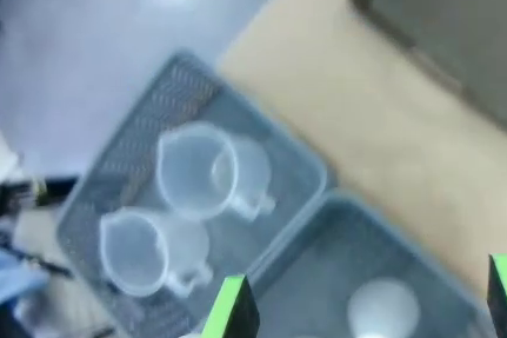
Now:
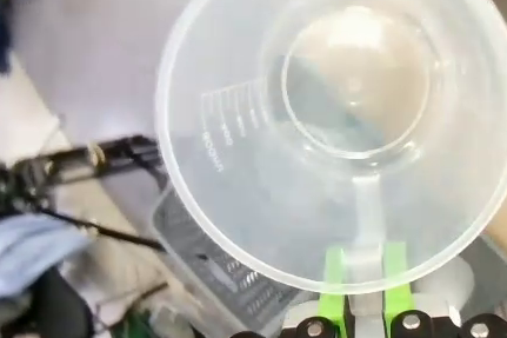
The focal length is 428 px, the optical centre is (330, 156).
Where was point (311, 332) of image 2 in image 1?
on the gripper
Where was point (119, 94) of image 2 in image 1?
[76, 133]
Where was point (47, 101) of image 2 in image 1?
[7, 138]
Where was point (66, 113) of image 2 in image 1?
[24, 152]
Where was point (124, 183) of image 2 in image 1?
hidden
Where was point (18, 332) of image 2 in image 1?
out of view
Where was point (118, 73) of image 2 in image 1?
[75, 111]
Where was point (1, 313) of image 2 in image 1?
out of view
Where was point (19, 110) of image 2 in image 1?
out of view
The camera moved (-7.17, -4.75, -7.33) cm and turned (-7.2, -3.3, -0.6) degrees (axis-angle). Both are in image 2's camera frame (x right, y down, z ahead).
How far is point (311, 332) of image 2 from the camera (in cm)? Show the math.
Same point in image 1: it moves with the camera, so can't triangulate
Estimated depth ≈ 10.0 cm
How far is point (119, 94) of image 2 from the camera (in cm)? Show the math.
Same point in image 1: (76, 133)
Lens distortion: too large to triangulate
Estimated depth ≈ 180.4 cm
